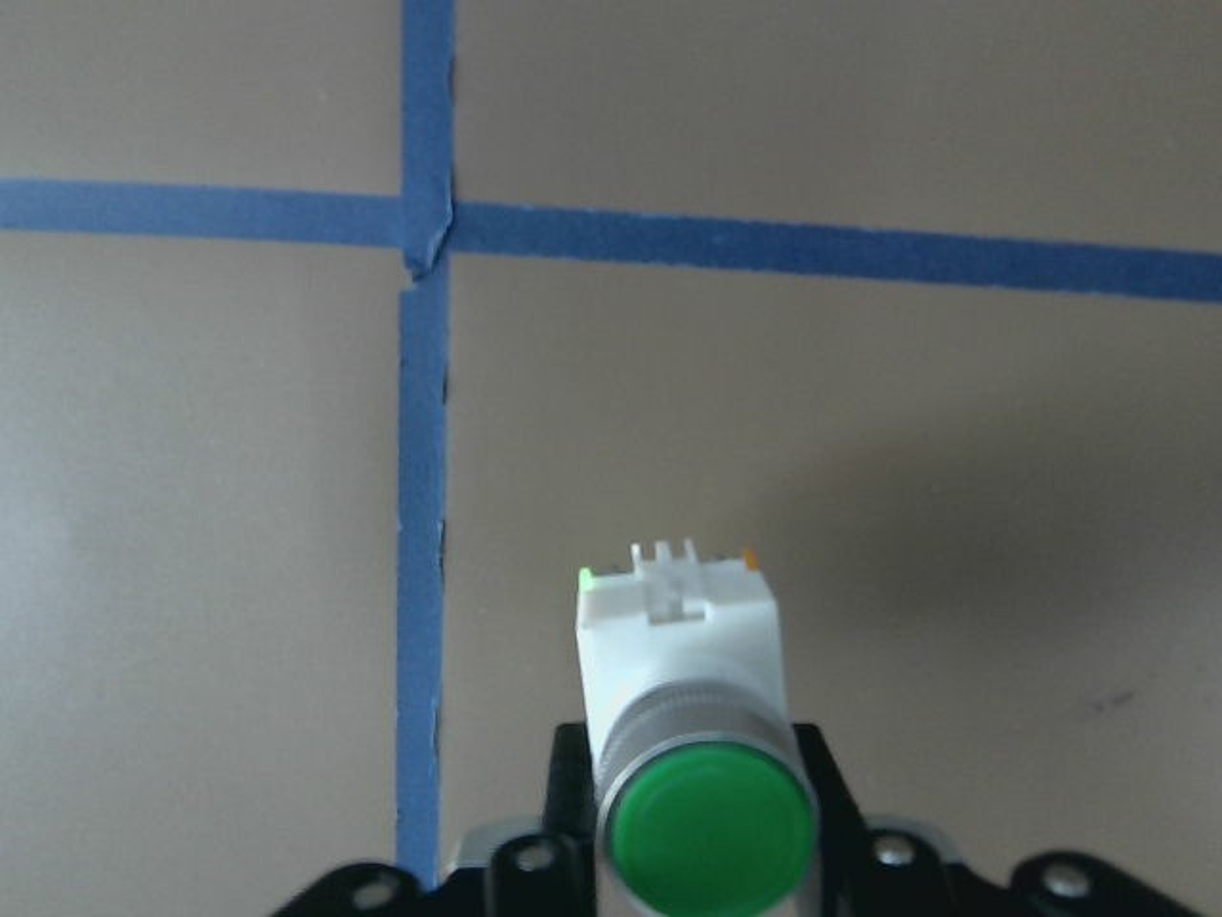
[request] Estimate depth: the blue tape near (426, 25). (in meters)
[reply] Its depth is about 0.167 meters.
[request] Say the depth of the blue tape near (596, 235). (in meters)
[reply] That's 0.174 meters.
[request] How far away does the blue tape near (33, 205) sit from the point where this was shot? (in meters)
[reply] Its depth is about 0.174 meters.
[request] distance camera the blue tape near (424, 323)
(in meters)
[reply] That's 0.178 meters.
